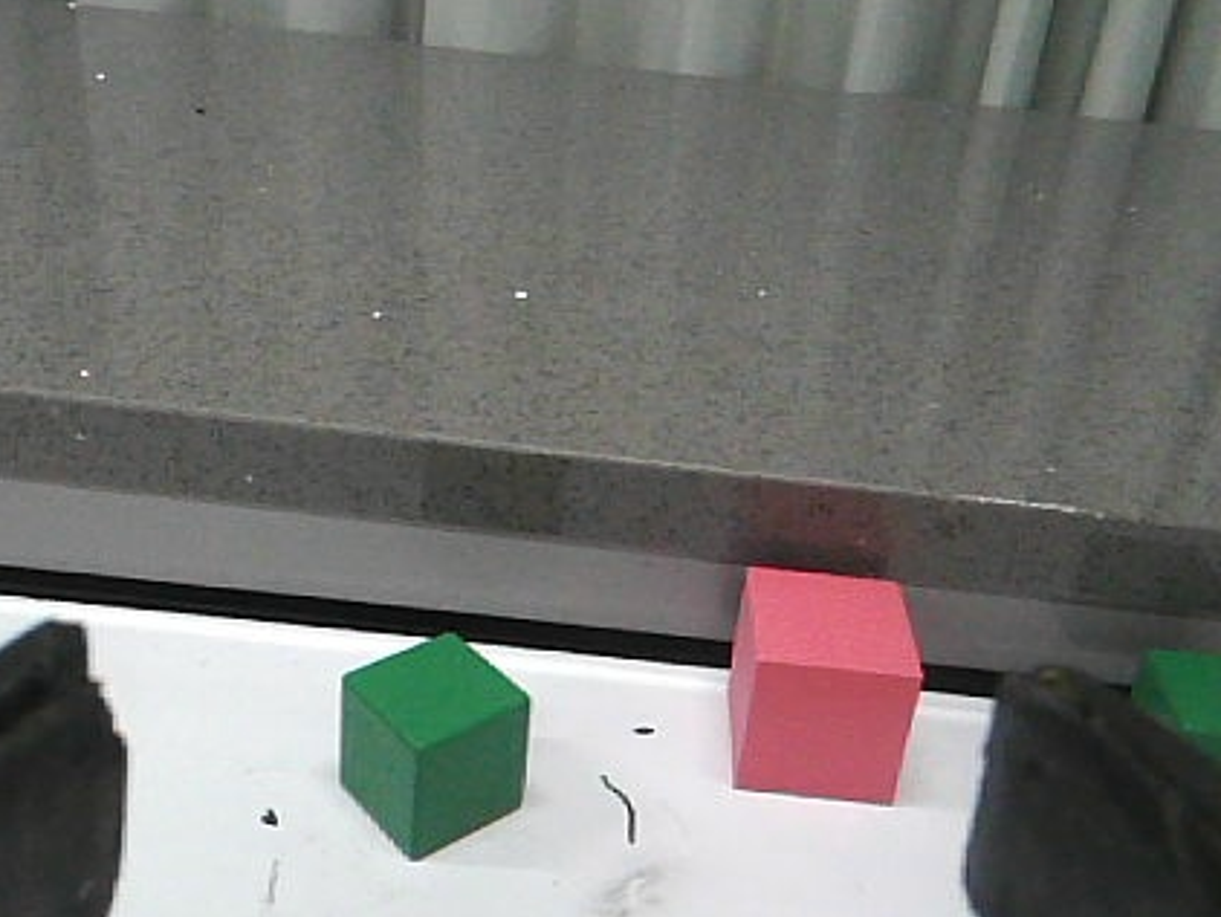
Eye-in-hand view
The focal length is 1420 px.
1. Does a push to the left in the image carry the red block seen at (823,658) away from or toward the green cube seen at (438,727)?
toward
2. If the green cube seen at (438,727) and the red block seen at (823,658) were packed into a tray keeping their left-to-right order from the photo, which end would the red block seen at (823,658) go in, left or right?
right
